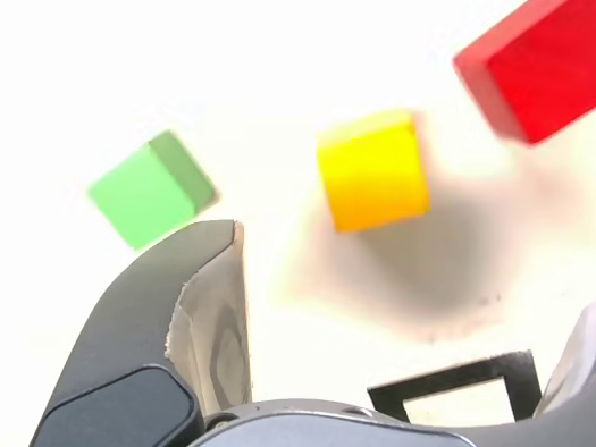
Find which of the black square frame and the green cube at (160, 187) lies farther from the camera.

black square frame

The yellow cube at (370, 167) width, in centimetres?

3.9

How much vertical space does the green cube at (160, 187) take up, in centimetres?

4.2

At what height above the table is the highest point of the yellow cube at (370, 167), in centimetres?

4.2

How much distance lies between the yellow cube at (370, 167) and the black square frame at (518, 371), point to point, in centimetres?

17.4

